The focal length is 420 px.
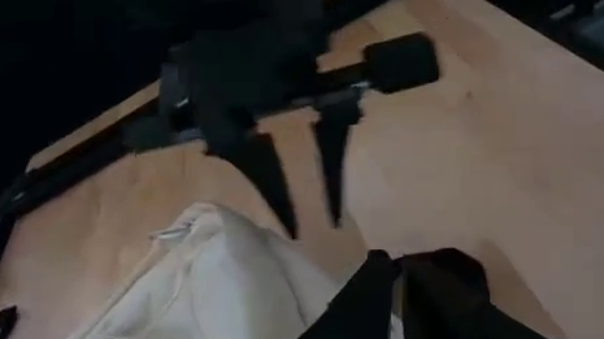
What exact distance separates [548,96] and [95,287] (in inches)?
19.94

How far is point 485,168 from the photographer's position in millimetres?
337

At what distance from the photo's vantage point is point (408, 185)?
1.198ft

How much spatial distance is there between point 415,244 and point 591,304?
127mm

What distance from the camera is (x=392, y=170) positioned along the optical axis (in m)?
0.386

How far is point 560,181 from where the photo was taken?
29.7 centimetres

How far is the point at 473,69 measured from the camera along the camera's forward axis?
42.6cm

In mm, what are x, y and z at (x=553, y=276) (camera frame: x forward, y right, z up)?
(255, 165, -70)

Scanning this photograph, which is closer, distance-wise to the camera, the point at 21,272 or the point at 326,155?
the point at 326,155

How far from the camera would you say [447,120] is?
39.5 cm

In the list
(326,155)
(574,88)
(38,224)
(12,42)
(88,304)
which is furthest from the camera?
(12,42)

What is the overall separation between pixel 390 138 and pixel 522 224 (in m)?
0.163

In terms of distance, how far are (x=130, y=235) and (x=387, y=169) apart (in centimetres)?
32.1

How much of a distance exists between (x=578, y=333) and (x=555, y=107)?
19.9 cm

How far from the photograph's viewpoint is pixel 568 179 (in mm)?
294

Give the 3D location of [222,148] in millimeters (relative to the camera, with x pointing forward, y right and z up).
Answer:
(249, -45, 12)

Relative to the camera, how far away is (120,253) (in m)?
0.505

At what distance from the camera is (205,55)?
0.653 ft

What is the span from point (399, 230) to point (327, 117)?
0.460 feet

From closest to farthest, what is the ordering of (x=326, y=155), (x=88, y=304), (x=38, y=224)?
(x=326, y=155)
(x=88, y=304)
(x=38, y=224)

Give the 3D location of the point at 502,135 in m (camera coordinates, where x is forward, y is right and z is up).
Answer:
(0.352, 0.174, 0.030)

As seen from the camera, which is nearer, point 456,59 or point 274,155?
point 274,155

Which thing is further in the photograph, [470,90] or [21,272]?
[21,272]
